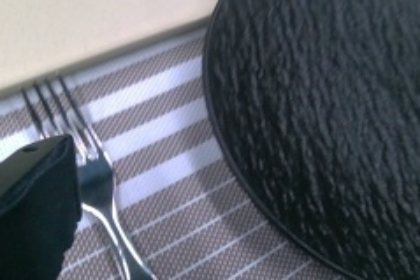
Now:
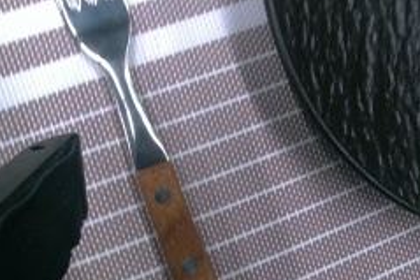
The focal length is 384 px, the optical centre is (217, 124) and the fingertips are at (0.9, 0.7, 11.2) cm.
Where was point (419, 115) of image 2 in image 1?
[362, 206]
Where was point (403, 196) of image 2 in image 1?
[367, 277]
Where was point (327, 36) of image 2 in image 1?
[271, 157]
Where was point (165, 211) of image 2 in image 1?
out of view
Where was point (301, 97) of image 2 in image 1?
[262, 209]
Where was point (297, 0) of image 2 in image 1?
[242, 136]
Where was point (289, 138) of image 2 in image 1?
[261, 248]
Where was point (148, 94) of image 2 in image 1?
[135, 231]
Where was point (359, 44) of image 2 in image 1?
[298, 160]
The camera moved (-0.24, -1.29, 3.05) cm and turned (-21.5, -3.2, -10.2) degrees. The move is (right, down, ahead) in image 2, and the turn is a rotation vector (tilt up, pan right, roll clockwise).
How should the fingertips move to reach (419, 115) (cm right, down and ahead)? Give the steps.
Same point in image 1: (362, 206)
Lens distortion: small
Without the rotation = (362, 206) rotated by (21.5, 3.2, 10.2) degrees = (380, 88)
Disparity in x = 380 − 419 = -39 px
Pixels from centre = 380 − 217 = 163 px
Depth = (focal length × move right − pixels from centre × move ahead) ÷ disparity = (384 × (-0.24) − 163 × 3.05) ÷ (-39) = (-92.16 − 497.15) ÷ (-39) = -589.31 ÷ (-39) = 15.1 cm
Right of the camera = (x − centre x) × depth ÷ focal length = (419 − 217) × 15.1 ÷ 384 = 7.9 cm
Down from the camera = (y − centre y) × depth ÷ focal length = (115 − 124) × 15.1 ÷ 384 = -0.4 cm
From the fingertips = (right, down, depth) − fingertips = (7.9, -0.4, 15.1) − (0.9, 0.7, 11.2) = (7.0, -1.1, 3.9) cm
Between the fingers? no
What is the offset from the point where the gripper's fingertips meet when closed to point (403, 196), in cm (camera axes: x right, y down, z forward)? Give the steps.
Same point in image 1: (367, 277)
Lens distortion: small
Without the rotation = (367, 277) rotated by (21.5, 3.2, 10.2) degrees = (363, 152)
Disparity in y = 152 − 196 = -44 px
Pixels from centre = 152 − 124 = 28 px
Depth = (focal length × move down − pixels from centre × move ahead) ÷ disparity = (384 × (-1.29) − 28 × 3.05) ÷ (-44) = (-495.36 − 85.4) ÷ (-44) = -580.76 ÷ (-44) = 13.2 cm
Right of the camera = (x − centre x) × depth ÷ focal length = (403 − 217) × 13.2 ÷ 384 = 6.4 cm
Down from the camera = (y − centre y) × depth ÷ focal length = (196 − 124) × 13.2 ÷ 384 = 2.5 cm
From the fingertips = (right, down, depth) − fingertips = (6.4, 2.5, 13.2) − (0.9, 0.7, 11.2) = (5.5, 1.8, 2.0) cm
Between the fingers? no
